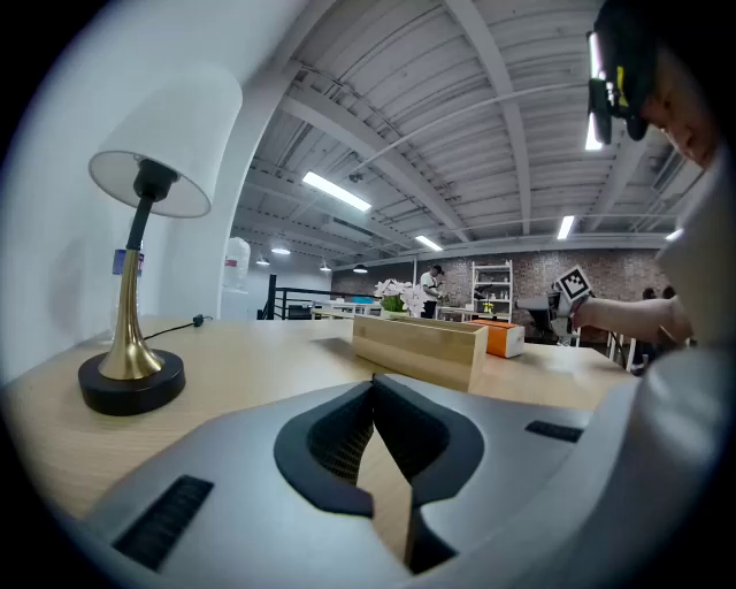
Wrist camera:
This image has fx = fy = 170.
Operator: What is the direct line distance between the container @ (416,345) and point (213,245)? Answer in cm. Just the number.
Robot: 100.9
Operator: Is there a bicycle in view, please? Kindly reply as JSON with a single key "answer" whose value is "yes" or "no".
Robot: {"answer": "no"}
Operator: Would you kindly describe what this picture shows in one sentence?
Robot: A gripper with dark jaws is held over a light wooden table with a brass-and-black lamp, an open wooden box, an orange and white box and some pale flowers, in a large room with a white ceiling and a brick wall, while a person's arm and face are partly visible on the right.
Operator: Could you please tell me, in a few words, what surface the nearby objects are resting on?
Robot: A light wooden tabletop
